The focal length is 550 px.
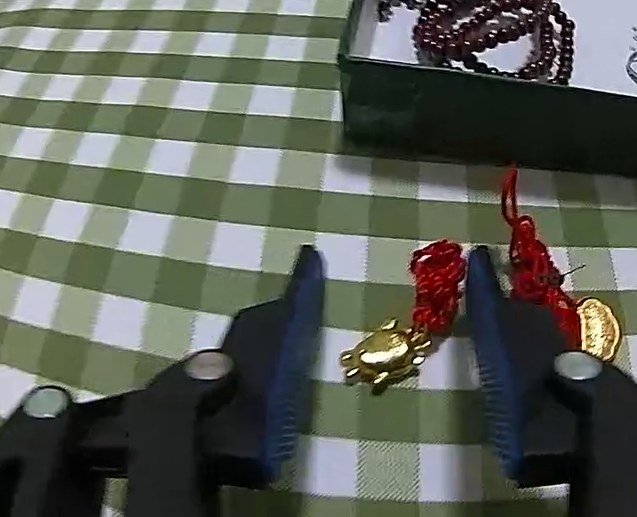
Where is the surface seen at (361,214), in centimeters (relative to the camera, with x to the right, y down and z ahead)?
(1.2, -1.3, 15.9)

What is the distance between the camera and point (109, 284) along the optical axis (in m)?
0.150

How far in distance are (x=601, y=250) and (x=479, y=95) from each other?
0.060 metres

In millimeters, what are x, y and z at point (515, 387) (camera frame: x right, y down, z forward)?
(30, 21, 80)

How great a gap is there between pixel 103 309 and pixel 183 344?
0.026 metres

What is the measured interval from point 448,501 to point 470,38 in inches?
6.11

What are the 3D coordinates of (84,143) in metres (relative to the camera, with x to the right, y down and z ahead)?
(-0.082, -0.036, 0.177)

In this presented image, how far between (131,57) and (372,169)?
109 mm

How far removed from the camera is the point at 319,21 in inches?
8.06

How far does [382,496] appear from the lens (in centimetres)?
12.0

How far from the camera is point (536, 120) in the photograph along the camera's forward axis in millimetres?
144

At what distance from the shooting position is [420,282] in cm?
14.0

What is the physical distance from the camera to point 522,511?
11.5 centimetres

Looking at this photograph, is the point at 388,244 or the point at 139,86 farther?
the point at 139,86

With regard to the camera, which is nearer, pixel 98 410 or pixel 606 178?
pixel 98 410

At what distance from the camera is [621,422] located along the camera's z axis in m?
0.067

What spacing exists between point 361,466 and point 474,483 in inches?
1.05

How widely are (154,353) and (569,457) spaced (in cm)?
10.5

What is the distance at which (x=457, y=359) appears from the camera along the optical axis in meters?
0.136

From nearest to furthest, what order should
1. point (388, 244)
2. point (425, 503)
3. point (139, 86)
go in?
point (425, 503)
point (388, 244)
point (139, 86)

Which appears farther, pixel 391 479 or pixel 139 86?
pixel 139 86

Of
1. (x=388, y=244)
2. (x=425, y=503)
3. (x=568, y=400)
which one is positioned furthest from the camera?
(x=388, y=244)

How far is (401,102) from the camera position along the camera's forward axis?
150 mm
